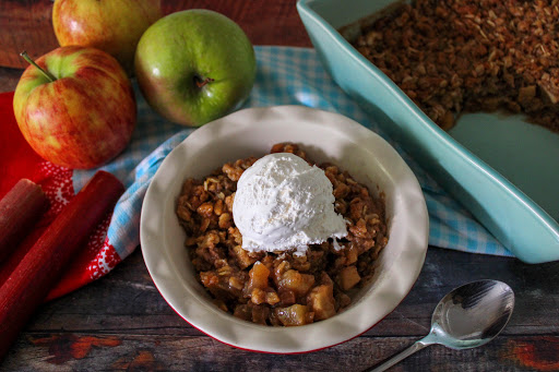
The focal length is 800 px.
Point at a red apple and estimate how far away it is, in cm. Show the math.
Position in the image: (75, 107)
Edges: (30, 60), (117, 154)
Span in pixels = √((117 - 30)² + (154 - 60)²) = 128 px
Physical span ≈ 7.8 cm
Distance = focal length · physical span / span in pixels = 800 · 7.8 / 128 = 48.8 cm
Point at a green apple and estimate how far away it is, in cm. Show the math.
Position in the image: (194, 66)
Edges: (134, 67), (256, 64)
Span in pixels = √((256 - 134)² + (67 - 64)²) = 122 px
Physical span ≈ 7.5 cm
Distance = focal length · physical span / span in pixels = 800 · 7.5 / 122 = 49.2 cm
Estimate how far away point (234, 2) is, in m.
0.606
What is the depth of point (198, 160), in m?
0.472
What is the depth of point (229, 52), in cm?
49.6
